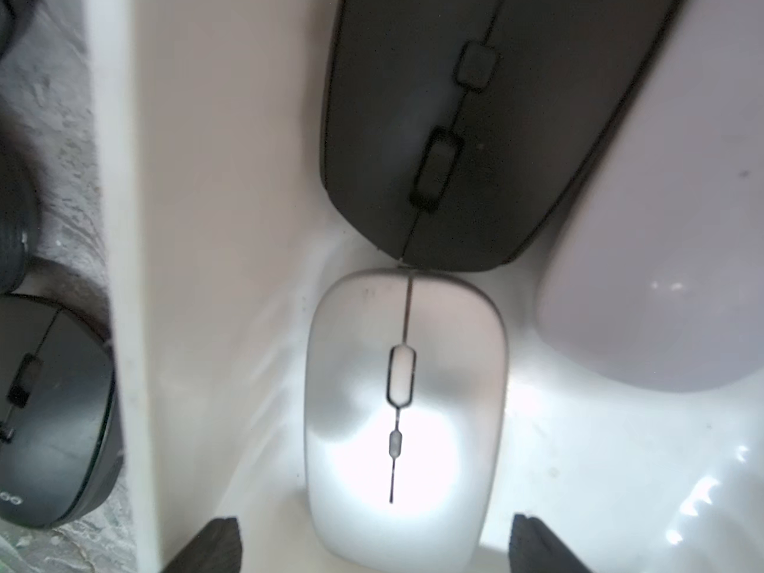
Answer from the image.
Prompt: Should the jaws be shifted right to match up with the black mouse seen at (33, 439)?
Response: No

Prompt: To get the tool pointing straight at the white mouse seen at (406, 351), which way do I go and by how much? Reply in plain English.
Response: To line the gripper up with the white mouse seen at (406, 351), it should move 1 cm right and 3 cm up.

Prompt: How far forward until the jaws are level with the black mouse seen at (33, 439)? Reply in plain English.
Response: Depth-wise, along the approach, the black mouse seen at (33, 439) lies in front of the fingers by 4 cm.

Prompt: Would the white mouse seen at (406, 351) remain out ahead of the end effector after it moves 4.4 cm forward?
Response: No

